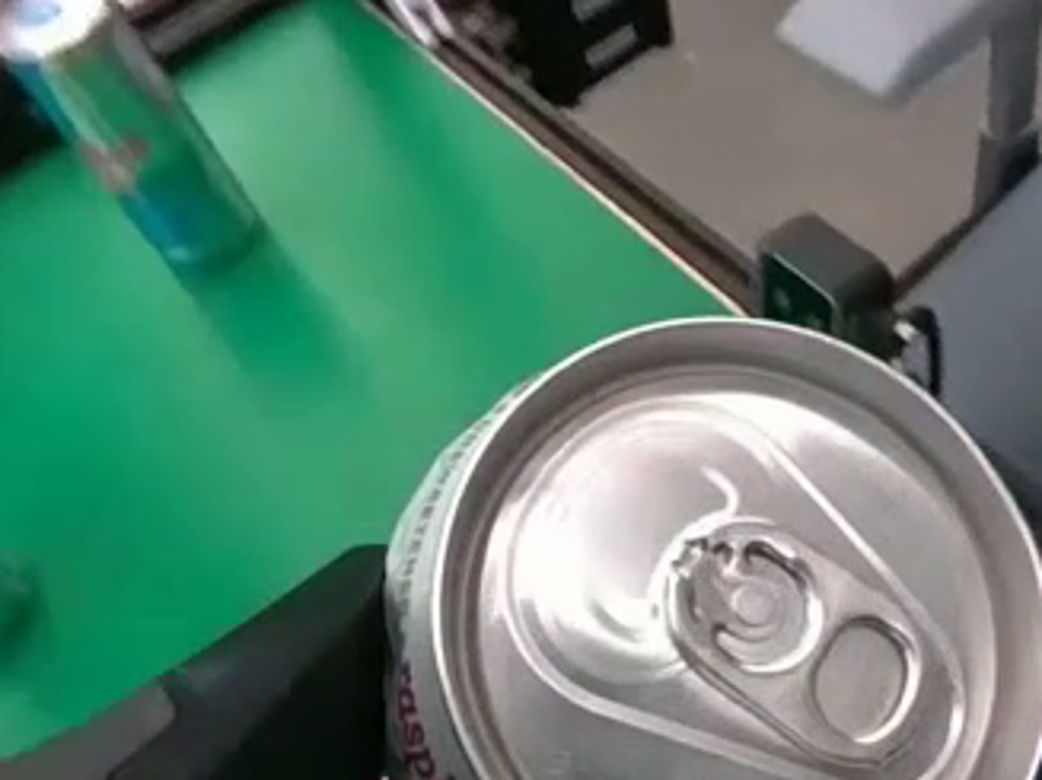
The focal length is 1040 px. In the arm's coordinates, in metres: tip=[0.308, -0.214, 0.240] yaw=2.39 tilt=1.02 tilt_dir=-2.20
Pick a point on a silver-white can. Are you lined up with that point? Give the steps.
Silver-white can: pixel (728, 628)
Where the gripper would land if lowered vertically: (700, 596)
Gap right in the picture ≈ 0.004 m
Gap up in the picture ≈ -0.014 m
Picture right, in the arm's axes = (cos(yaw), sin(yaw)) = (cos(2.39), sin(2.39)) = (-0.731, 0.683)
Picture up, in the arm's axes = (-sin(yaw), cos(yaw)) = (-0.683, -0.731)
Move = gap right · picture right + gap up · picture up = 0.004 · (-0.731, 0.683) + (-0.014) · (-0.683, -0.731) = (0.007, 0.013) m
Target = tip + move = (0.308, -0.214) + (0.007, 0.013) = (0.315, -0.201) m
Distance to move = √(0.007² + 0.013²) = 0.015 m
Lined up (within 0.02 m)? 0.015 < 0.02, so yes
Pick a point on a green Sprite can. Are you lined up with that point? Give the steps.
Green Sprite can: pixel (68, 46)
Where the gripper would land if lowered vertically: (700, 596)
Gap right in the picture ≈ -0.247 m
Gap up in the picture ≈ 0.314 m
Picture right, in the arm's axes = (cos(yaw), sin(yaw)) = (cos(2.39), sin(2.39)) = (-0.731, 0.683)
Picture up, in the arm's axes = (-sin(yaw), cos(yaw)) = (-0.683, -0.731)
Move = gap right · picture right + gap up · picture up = -0.247 · (-0.731, 0.683) + 0.314 · (-0.683, -0.731) = (-0.034, -0.398) m
Target = tip + move = (0.308, -0.214) + (-0.034, -0.398) = (0.274, -0.612) m
Distance to move = √((-0.034)² + (-0.398)²) = 0.399 m
Lined up (within 0.02 m)? 0.399 ≥ 0.02, so no
